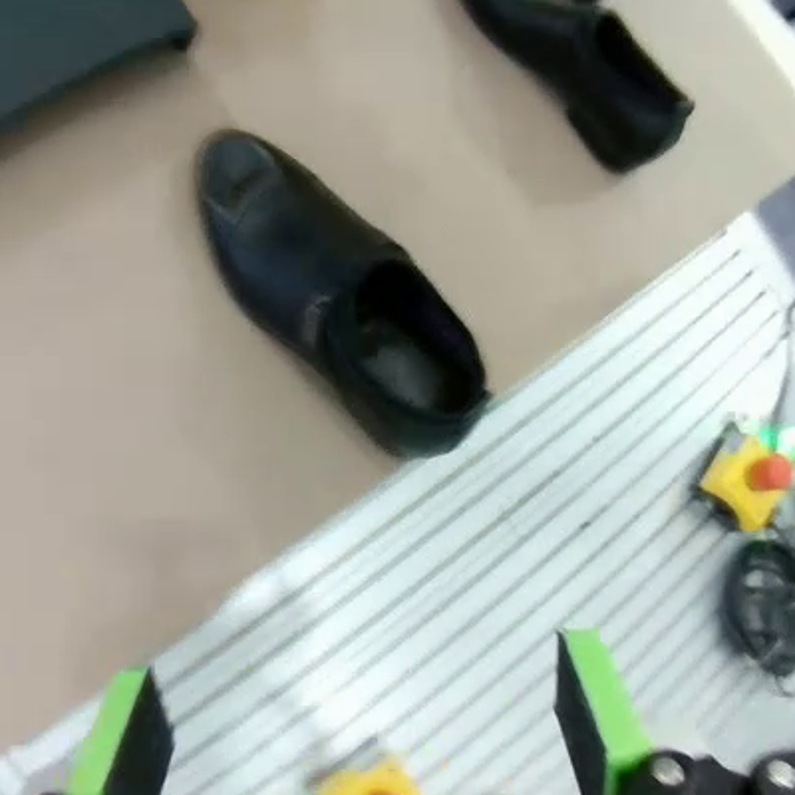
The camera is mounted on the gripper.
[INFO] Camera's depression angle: 68 degrees
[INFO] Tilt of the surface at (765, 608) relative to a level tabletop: 14 degrees
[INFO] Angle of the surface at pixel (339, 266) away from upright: 49 degrees
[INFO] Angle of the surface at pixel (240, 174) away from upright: 75 degrees
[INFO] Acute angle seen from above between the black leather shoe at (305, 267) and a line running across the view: 52 degrees
